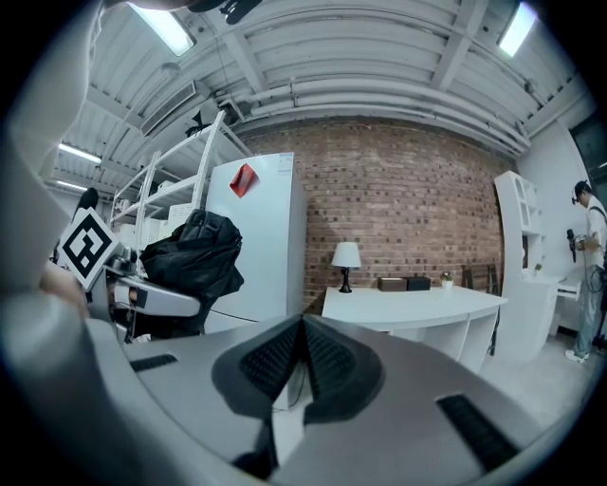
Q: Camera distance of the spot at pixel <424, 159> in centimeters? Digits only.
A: 106.5
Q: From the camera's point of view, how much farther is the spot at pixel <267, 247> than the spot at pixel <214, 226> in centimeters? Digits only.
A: 46.0
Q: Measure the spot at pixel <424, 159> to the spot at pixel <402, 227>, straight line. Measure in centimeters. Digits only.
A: 78.9
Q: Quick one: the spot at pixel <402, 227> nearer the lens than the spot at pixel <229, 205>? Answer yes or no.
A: No
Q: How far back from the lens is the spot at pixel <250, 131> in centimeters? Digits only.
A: 145.0
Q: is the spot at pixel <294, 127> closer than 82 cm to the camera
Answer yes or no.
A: No
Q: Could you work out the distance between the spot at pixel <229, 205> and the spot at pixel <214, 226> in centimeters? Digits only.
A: 60.1
